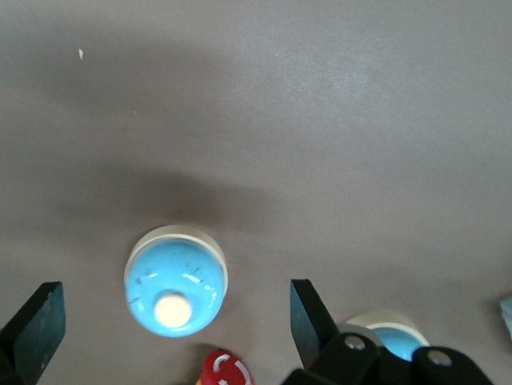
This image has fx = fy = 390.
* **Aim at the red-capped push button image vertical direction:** Down
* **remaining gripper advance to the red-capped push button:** 0.071m
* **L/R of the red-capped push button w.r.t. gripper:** Right
